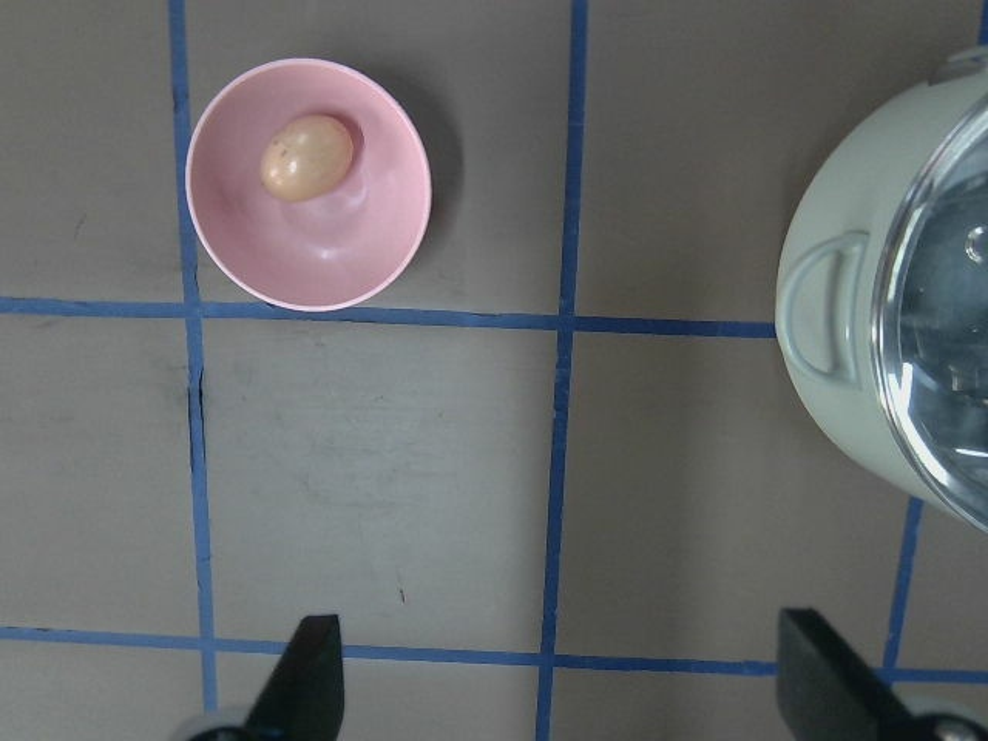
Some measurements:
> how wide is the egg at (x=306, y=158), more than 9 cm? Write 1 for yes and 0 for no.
0
